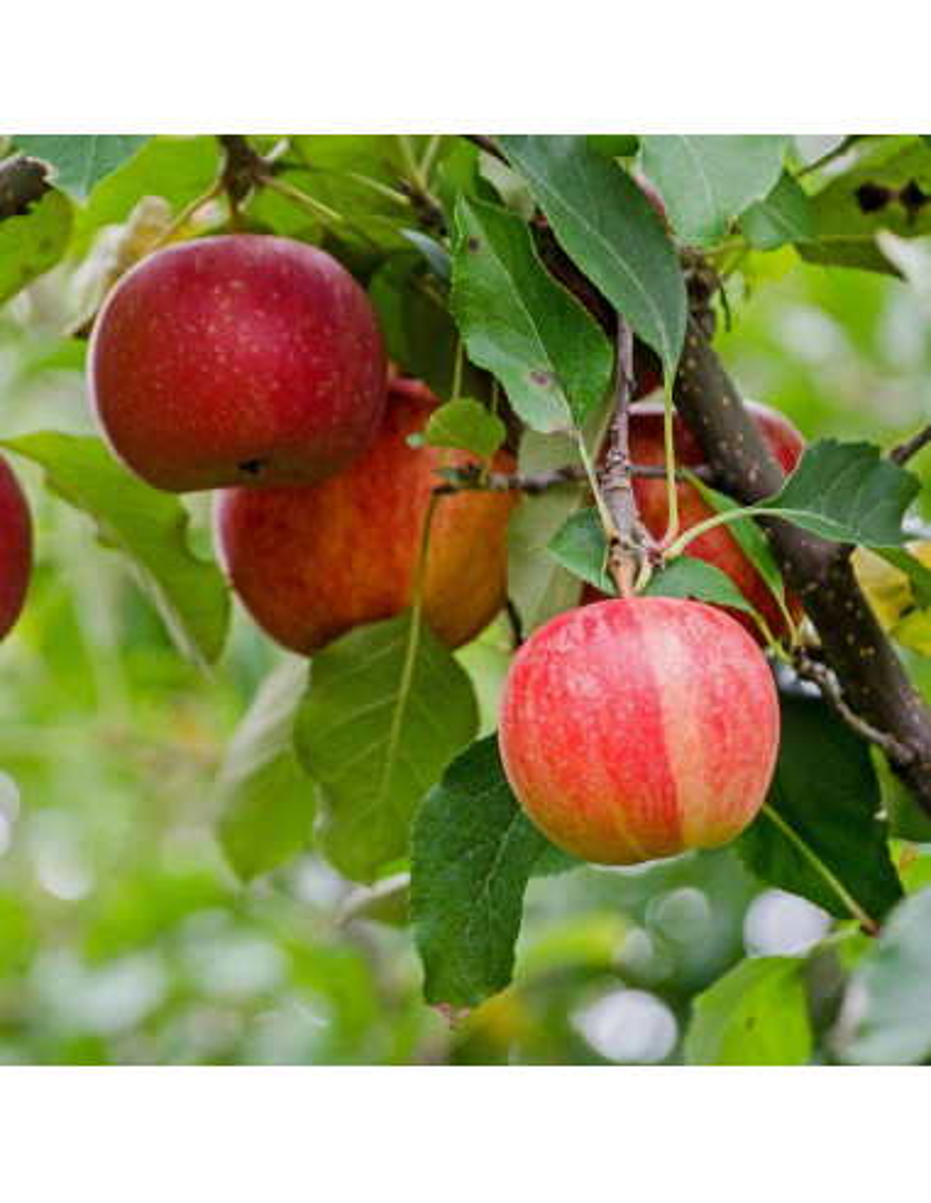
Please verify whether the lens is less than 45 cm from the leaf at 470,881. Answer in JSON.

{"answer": false}

